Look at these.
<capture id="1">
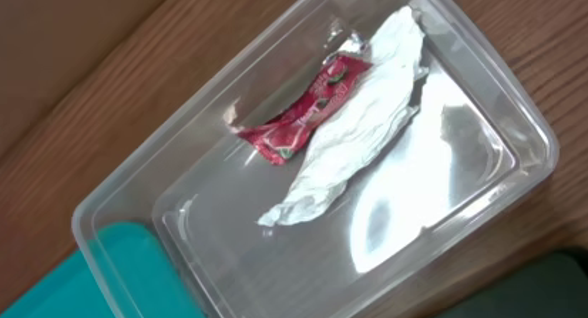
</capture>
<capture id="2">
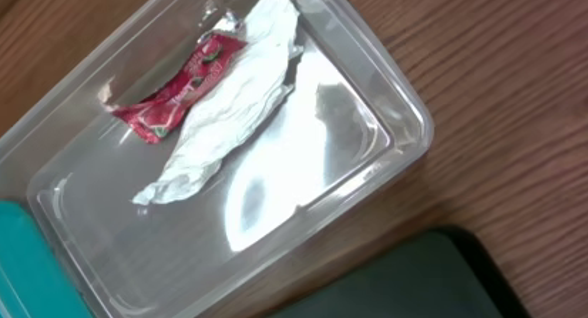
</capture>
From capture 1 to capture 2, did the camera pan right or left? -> right
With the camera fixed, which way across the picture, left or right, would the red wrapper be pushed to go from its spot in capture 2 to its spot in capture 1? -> right
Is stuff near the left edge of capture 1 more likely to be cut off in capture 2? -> yes
